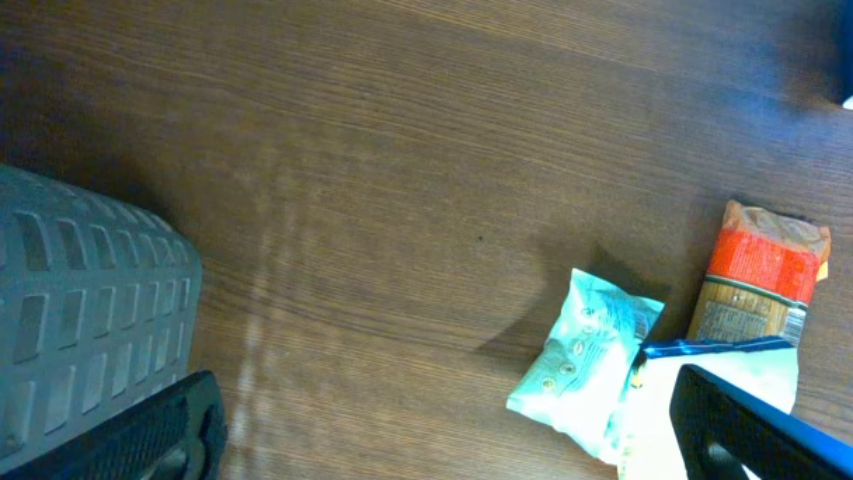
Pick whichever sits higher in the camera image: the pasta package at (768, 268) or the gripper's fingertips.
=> The pasta package at (768, 268)
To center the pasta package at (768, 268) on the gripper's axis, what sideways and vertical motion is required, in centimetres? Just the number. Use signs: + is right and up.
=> [24.8, -10.8]
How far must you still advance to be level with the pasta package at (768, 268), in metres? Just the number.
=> 0.235
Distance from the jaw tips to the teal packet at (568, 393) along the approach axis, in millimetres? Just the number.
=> 179
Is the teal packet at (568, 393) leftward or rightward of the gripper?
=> right
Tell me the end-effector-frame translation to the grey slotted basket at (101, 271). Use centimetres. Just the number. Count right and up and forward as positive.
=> [-17.3, -4.4, 12.2]
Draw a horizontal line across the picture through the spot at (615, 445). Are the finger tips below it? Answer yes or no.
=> No
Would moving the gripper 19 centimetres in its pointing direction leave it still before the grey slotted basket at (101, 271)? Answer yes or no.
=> No
